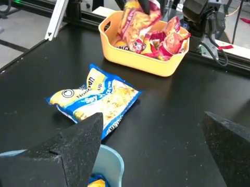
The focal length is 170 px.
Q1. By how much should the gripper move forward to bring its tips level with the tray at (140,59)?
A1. approx. 0.285 meters

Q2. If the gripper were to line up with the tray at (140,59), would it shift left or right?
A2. left

